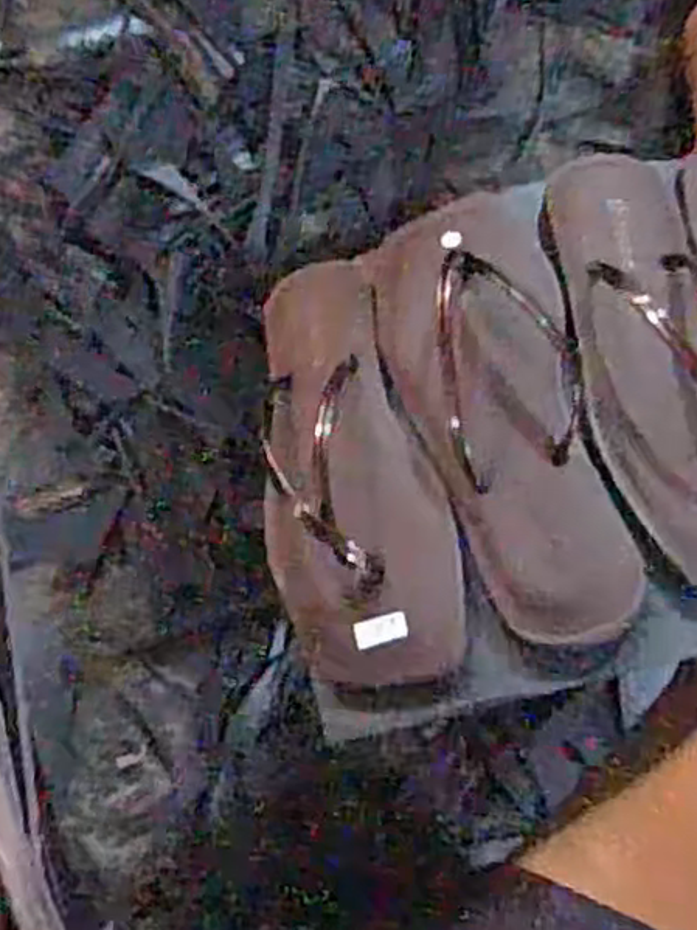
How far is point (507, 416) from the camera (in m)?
0.499
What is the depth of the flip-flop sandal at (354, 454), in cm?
53.7
